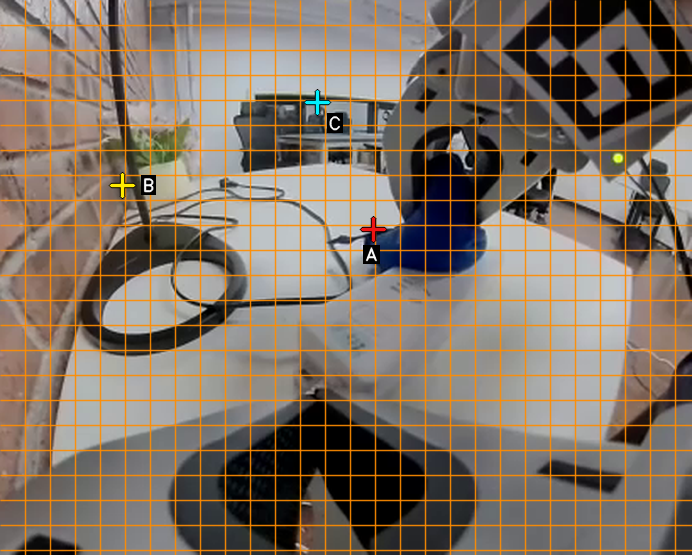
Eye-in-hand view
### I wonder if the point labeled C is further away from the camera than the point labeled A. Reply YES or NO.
YES.

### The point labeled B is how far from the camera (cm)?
Around 35.4 centimeters.

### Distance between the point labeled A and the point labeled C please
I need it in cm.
Around 396.9 centimeters.

